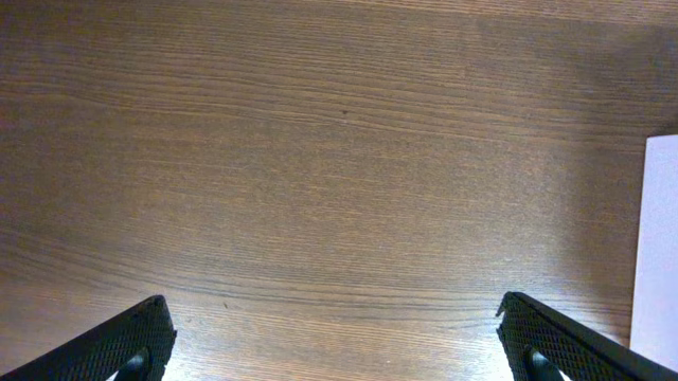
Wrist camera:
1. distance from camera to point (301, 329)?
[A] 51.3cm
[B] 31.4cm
[B]
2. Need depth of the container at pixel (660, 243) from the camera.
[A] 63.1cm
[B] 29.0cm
[B]
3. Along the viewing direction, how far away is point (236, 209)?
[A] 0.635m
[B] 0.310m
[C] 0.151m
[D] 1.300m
[B]
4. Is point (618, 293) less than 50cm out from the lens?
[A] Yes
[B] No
[A]
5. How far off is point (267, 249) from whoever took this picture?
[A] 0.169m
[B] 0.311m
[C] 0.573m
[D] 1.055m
[B]
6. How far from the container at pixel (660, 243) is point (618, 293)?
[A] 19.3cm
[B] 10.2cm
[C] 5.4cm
[C]
